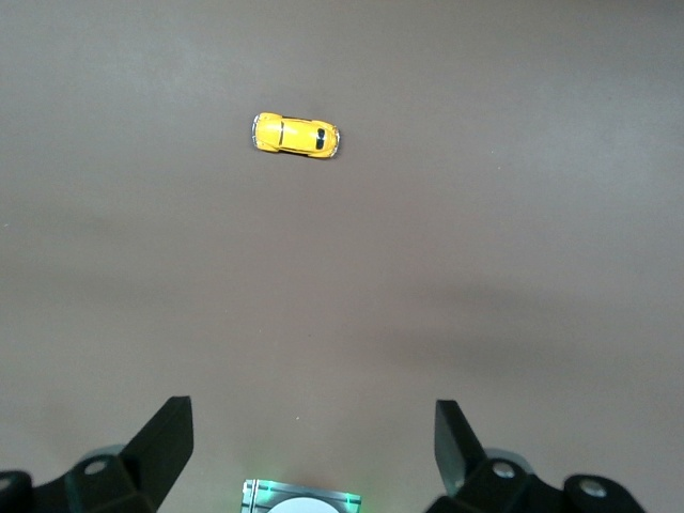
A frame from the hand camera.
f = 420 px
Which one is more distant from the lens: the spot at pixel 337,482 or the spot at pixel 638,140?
the spot at pixel 337,482
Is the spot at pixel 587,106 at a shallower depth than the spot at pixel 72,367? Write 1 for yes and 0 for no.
1
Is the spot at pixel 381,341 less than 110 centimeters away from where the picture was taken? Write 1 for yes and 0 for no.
1
